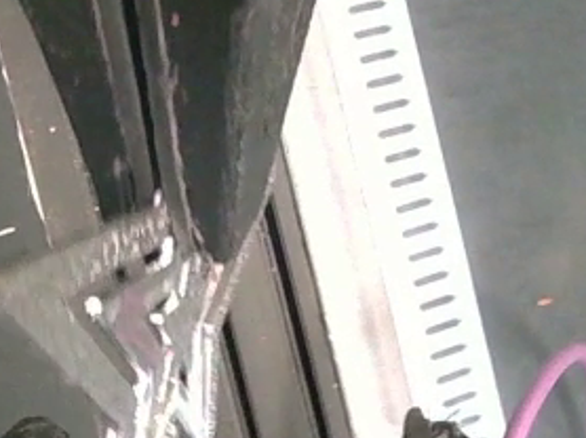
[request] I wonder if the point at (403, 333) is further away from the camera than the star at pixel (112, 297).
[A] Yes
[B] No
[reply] [A] Yes
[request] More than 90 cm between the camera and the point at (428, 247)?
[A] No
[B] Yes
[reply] [A] No
